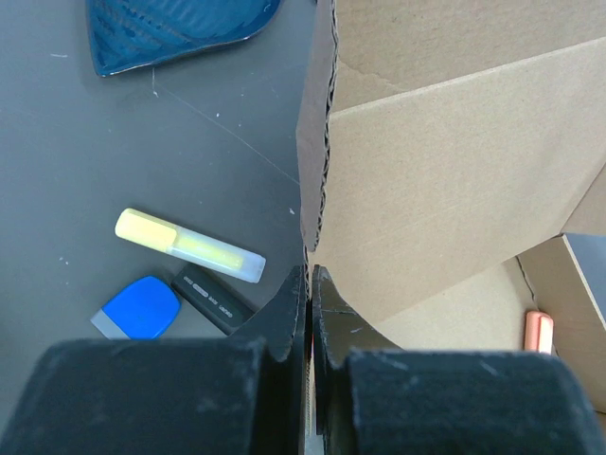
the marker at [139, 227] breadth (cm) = 2.2
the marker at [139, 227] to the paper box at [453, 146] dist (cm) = 22.5
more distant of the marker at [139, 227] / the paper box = marker
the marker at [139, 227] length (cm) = 11.7
